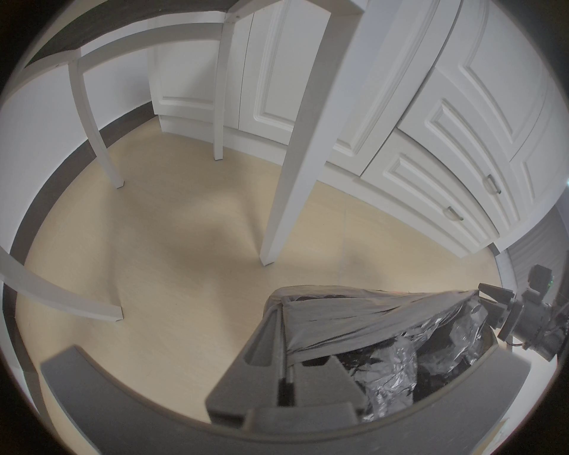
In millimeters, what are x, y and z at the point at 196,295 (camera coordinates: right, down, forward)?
(-162, 125, 247)

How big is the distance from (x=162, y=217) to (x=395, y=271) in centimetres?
63.9

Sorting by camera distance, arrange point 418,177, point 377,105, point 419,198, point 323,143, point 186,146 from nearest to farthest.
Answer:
point 323,143 < point 377,105 < point 418,177 < point 419,198 < point 186,146

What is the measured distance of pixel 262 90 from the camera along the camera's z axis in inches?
12.12

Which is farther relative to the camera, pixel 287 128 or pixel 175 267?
pixel 287 128

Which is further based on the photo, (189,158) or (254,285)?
(189,158)

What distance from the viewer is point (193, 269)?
270 millimetres

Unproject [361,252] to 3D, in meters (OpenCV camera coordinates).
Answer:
(0.210, 0.067, 0.389)

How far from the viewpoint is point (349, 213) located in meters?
0.456

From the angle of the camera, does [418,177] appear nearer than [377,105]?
No

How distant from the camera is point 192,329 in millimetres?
214

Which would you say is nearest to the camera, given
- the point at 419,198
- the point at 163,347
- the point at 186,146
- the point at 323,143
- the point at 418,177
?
the point at 323,143

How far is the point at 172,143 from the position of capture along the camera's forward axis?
450 millimetres

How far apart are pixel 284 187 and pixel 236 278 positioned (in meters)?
0.218

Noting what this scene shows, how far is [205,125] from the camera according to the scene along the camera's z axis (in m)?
0.431

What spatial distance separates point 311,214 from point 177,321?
39.5cm

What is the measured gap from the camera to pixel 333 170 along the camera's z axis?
0.452 metres

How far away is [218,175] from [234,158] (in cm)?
10.3

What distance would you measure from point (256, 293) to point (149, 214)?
317mm

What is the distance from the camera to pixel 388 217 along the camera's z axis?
1.644ft

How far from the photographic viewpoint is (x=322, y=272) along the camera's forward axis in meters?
0.332

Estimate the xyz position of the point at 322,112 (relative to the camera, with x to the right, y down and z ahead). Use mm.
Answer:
(23, -68, 77)

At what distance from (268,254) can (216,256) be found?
4.77 inches
